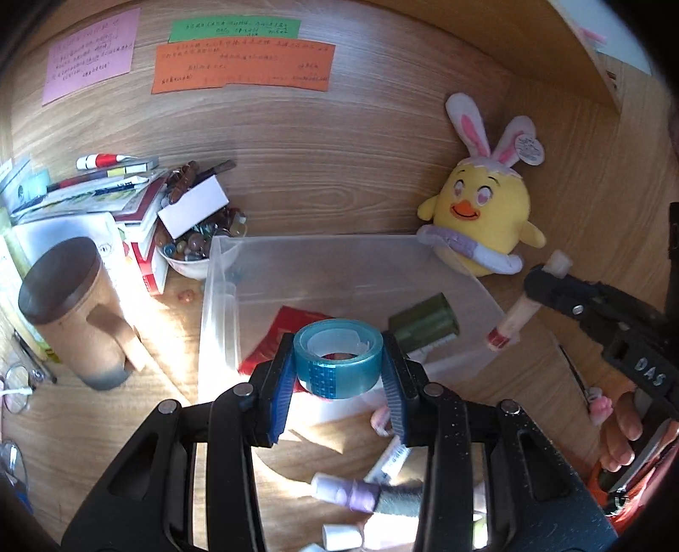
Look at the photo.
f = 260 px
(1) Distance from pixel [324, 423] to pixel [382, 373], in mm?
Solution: That's roughly 121 mm.
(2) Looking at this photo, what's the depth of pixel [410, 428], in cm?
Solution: It's roughly 6.5 cm from the lens.
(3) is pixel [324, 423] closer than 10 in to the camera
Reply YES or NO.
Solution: YES
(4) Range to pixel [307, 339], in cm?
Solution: It's roughly 11.3 cm from the lens.
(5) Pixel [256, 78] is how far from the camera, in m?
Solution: Roughly 0.219 m.
